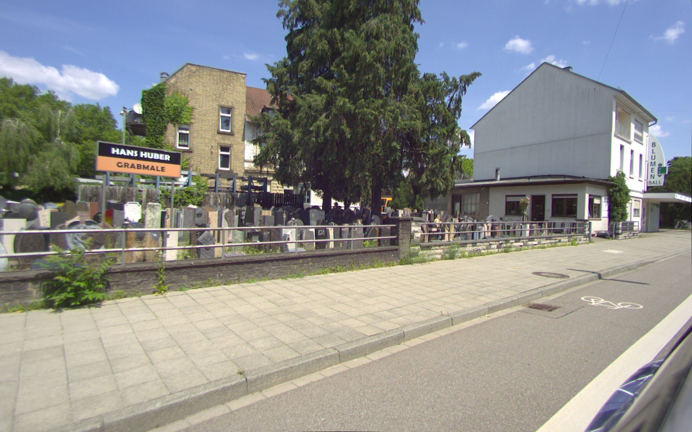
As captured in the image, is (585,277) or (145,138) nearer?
(585,277)

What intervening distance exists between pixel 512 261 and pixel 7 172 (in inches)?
1605

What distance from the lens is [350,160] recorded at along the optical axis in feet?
45.0

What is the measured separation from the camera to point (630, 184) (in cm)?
2682

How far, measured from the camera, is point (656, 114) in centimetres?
3108

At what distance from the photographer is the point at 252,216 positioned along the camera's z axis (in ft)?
41.7

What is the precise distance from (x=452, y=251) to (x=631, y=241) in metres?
15.4

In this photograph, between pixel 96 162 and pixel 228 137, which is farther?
pixel 228 137

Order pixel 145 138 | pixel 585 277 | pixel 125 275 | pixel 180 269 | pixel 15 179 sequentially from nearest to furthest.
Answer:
pixel 125 275 → pixel 180 269 → pixel 585 277 → pixel 145 138 → pixel 15 179

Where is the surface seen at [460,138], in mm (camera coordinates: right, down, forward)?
(4548, -2715, 13629)

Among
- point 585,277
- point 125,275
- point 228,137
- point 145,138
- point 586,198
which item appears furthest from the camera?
point 228,137

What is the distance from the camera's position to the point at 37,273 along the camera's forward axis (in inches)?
174

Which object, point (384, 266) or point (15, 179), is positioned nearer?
point (384, 266)

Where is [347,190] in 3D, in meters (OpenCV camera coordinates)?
(0.27, -0.87, 15.54)

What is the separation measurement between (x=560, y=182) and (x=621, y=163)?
699cm

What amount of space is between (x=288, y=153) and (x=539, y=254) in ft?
36.4

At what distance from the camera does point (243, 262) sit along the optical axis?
6.22 meters

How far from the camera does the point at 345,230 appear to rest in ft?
38.2

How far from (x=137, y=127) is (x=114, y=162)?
24.8 m

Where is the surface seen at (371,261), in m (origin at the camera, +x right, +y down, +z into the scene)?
(0.69, 1.10, 8.23)

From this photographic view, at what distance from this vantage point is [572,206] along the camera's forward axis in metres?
28.2

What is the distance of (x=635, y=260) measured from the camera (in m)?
11.3

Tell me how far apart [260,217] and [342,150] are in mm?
3951
